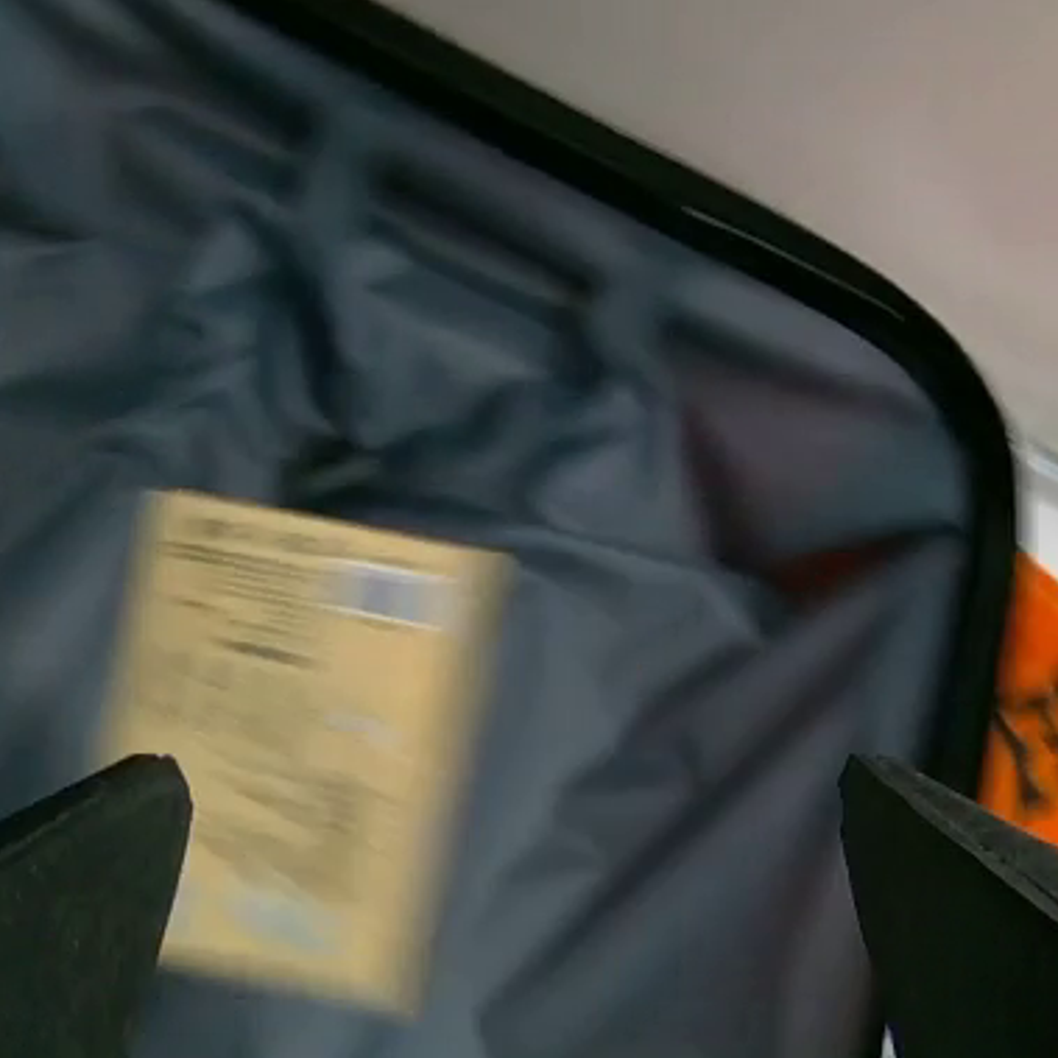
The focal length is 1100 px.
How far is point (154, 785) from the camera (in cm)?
13.9
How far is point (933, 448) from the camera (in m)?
0.379
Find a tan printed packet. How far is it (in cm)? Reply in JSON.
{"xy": [305, 741], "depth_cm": 34.3}
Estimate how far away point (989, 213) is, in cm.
45.6
